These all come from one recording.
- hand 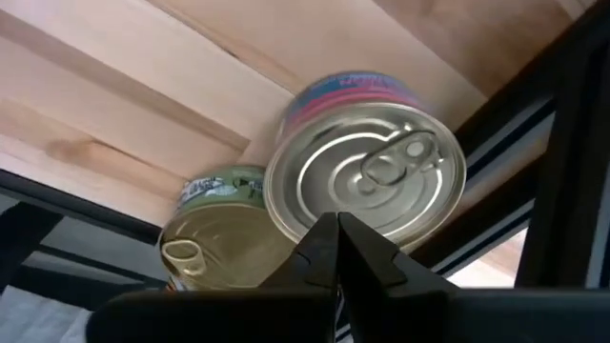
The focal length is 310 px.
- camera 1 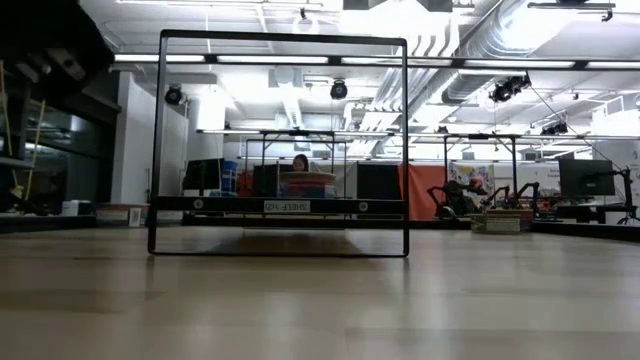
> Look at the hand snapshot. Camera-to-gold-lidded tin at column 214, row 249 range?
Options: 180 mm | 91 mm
180 mm
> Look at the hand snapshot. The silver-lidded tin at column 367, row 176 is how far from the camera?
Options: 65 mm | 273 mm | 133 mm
133 mm
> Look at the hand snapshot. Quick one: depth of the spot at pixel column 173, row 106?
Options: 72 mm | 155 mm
155 mm
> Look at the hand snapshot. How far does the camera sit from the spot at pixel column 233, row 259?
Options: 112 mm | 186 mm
186 mm
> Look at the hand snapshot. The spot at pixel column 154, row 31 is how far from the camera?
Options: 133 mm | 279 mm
133 mm
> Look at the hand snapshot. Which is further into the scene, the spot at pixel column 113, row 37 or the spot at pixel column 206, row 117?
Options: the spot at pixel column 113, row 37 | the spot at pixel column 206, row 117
the spot at pixel column 206, row 117
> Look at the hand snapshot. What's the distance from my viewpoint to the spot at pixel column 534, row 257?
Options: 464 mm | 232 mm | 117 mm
117 mm
